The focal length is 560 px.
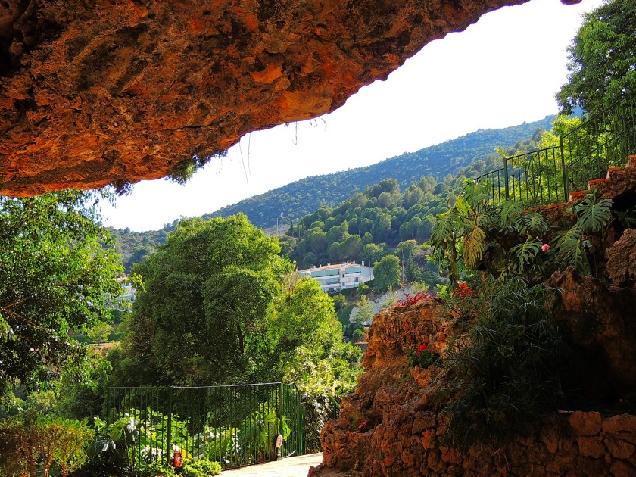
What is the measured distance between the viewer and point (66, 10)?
10.8ft

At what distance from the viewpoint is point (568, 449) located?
5153 millimetres

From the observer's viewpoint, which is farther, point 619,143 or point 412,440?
point 619,143

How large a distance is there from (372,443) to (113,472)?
17.0 ft

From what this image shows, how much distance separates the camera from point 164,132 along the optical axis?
186 inches

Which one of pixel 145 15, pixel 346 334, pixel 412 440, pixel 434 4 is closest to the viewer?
pixel 145 15

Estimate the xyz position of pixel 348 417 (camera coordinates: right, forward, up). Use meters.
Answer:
(0.49, 8.89, -2.88)

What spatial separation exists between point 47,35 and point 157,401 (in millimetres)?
8017

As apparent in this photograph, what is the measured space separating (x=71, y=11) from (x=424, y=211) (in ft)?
191

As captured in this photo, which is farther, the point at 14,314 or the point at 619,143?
the point at 619,143

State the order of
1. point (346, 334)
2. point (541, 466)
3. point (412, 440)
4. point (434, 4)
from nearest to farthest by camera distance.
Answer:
1. point (434, 4)
2. point (541, 466)
3. point (412, 440)
4. point (346, 334)

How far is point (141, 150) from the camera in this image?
16.1 ft

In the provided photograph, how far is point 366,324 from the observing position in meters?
47.6

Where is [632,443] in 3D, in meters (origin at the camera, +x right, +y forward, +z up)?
(2.76, 4.88, -1.80)

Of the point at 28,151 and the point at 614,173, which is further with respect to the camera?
the point at 614,173

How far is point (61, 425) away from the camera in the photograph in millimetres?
9348

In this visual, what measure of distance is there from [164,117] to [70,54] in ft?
3.26

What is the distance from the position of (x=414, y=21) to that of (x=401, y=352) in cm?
604

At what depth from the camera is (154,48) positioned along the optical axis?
3.75m

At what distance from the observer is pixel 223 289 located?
20960 millimetres

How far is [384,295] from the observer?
5737 centimetres

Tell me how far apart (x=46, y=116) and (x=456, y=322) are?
227 inches

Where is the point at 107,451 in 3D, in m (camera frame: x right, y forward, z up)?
(-3.70, 9.66, -3.74)
